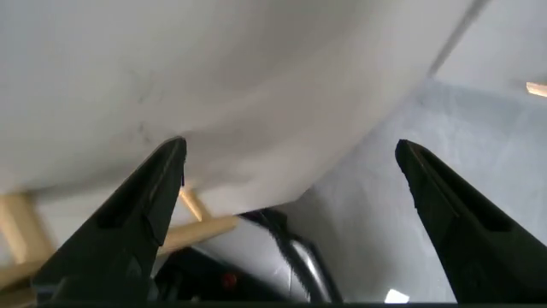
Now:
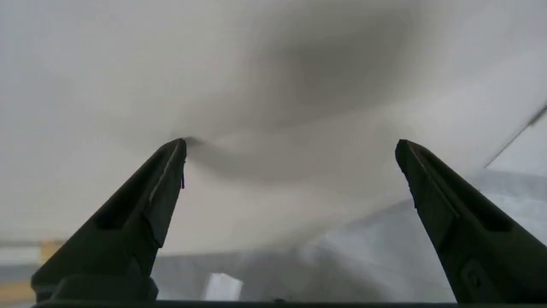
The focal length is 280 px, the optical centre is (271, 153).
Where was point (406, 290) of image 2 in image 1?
[348, 173]
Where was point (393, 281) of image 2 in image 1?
[340, 166]
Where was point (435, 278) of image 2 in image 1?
[373, 165]
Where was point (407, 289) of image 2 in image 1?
[349, 172]
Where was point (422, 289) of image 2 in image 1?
[361, 172]
